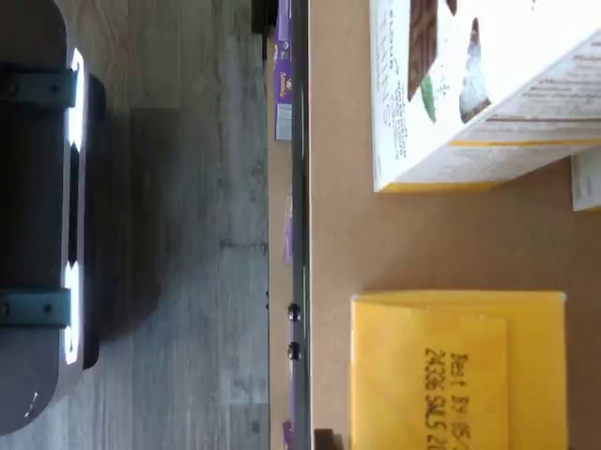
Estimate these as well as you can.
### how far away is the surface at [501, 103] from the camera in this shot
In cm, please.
13.0 centimeters

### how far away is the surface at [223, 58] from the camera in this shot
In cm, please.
102.9 centimeters

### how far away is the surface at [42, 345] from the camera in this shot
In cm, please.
62.7 centimeters

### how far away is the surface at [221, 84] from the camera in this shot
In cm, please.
102.4 centimeters

